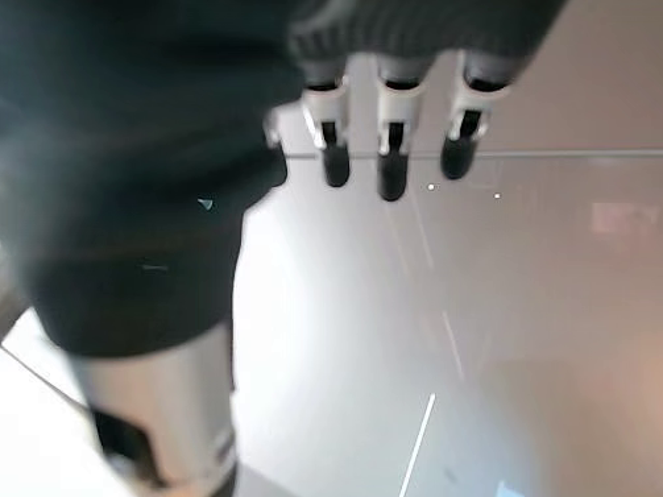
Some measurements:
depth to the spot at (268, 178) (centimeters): 6
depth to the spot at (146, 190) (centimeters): 5
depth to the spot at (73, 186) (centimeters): 5
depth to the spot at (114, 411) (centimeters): 6
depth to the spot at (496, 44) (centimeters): 8
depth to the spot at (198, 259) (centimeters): 6
